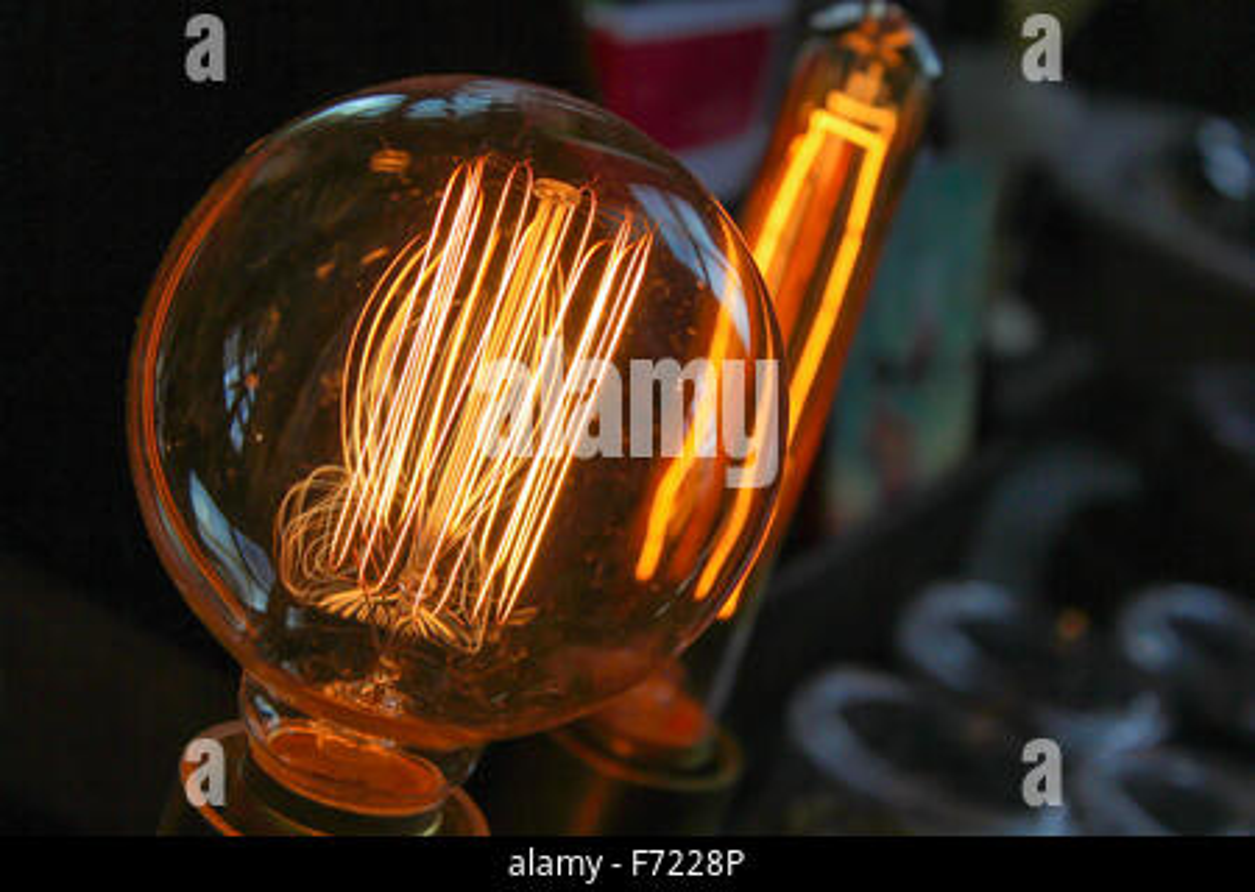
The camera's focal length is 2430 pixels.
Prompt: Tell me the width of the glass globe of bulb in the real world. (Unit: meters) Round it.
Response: Probably around 0.09 meters.

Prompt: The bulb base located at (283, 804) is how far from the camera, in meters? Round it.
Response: Looks like 0.36 meters.

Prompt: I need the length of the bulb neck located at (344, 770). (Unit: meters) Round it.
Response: It's about 0.04 meters long.

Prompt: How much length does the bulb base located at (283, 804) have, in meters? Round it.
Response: Probably 0.05 meters.

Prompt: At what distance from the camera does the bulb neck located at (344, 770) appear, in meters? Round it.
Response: 0.36 meters from the camera.

